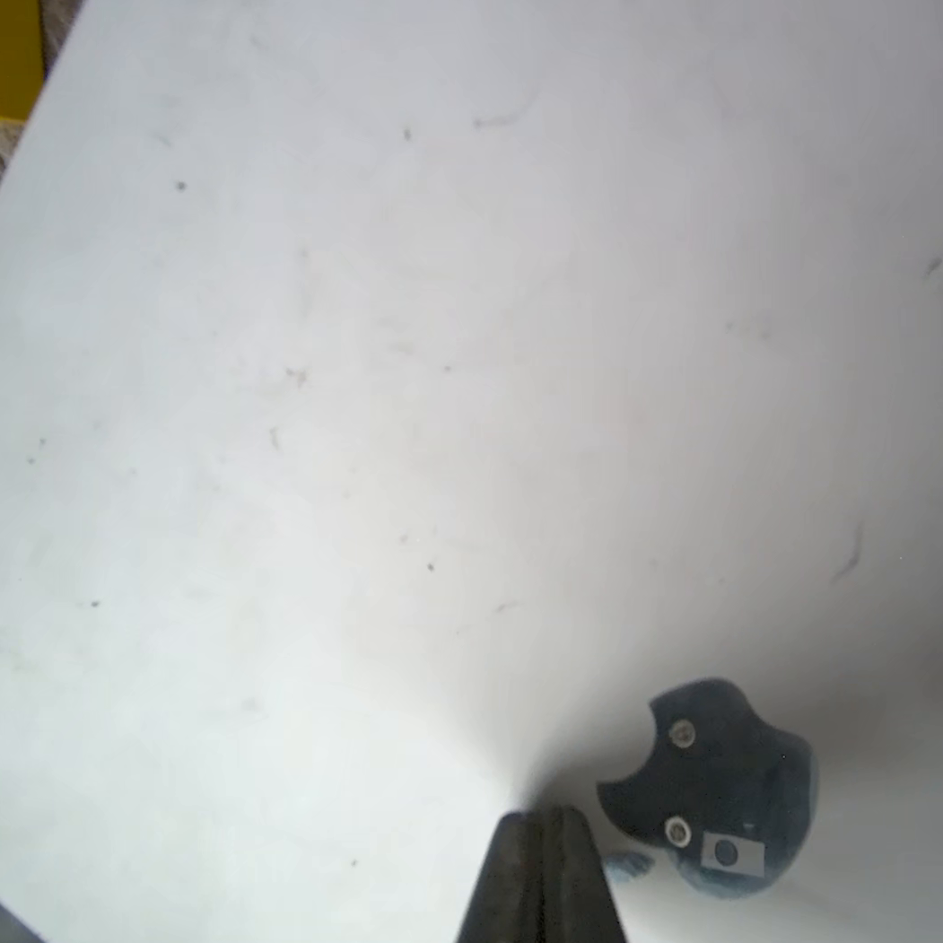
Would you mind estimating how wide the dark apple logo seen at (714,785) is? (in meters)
0.031 m
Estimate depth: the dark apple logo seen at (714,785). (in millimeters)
102 mm
